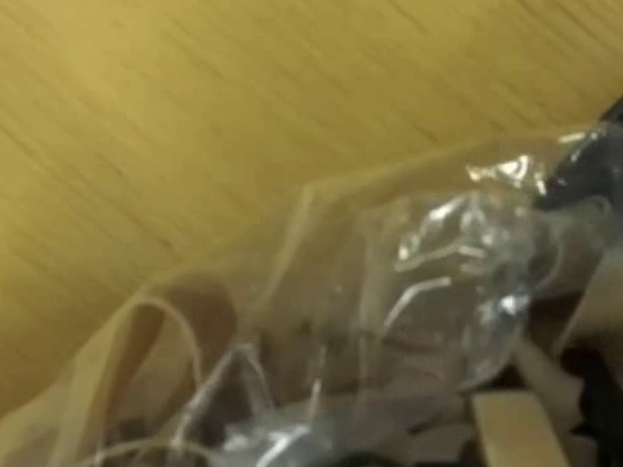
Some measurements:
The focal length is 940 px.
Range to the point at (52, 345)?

roughly 10.5 inches

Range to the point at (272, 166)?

roughly 9.5 inches

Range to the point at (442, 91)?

roughly 9.0 inches

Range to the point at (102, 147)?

roughly 9.8 inches

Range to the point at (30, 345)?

roughly 10.6 inches

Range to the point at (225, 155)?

roughly 9.6 inches

